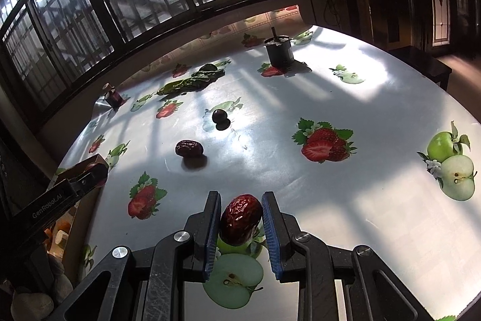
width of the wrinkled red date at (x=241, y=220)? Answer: 2.1 centimetres.
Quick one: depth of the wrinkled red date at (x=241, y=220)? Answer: 10.3 centimetres.
